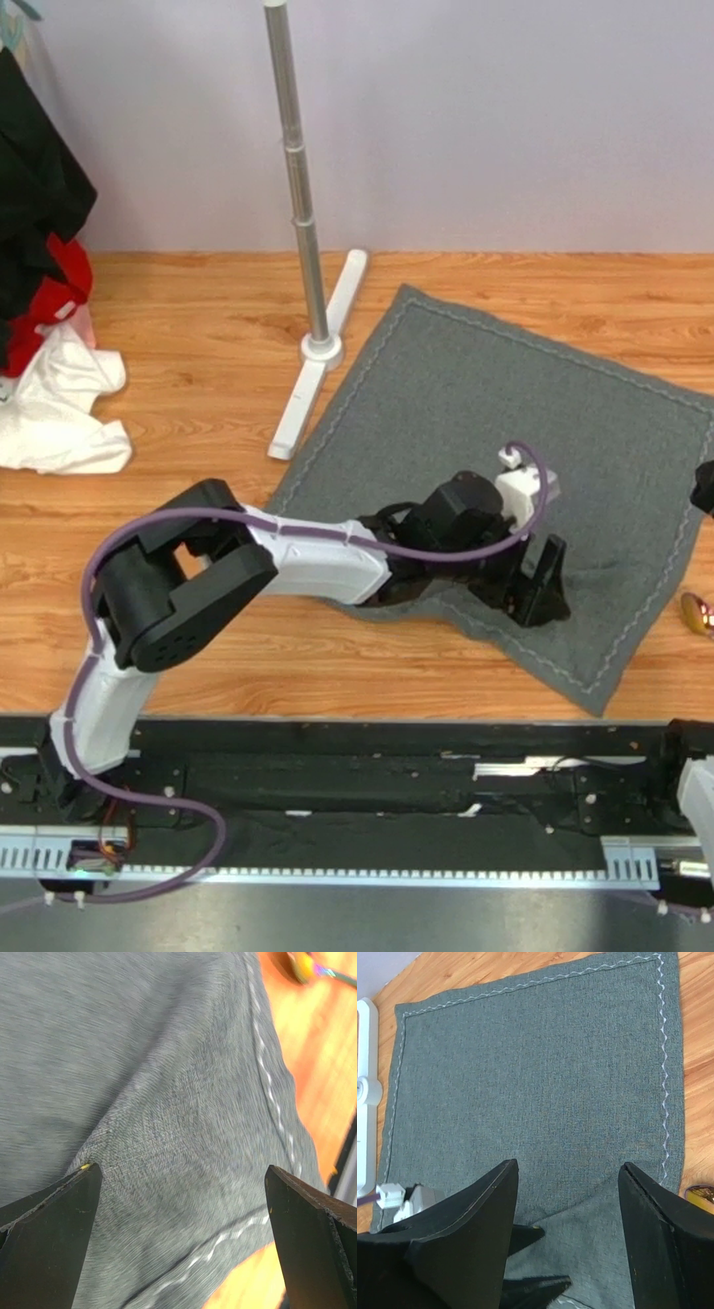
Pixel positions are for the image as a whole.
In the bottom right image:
Tell me which way, left or right, the TCP should go for the napkin at (539, 1098).
Answer:
left
In the approach direction, what's the distance between the fingertips and the napkin at (539, 1098)? Answer in cm. Digits only.
Answer:
22.6
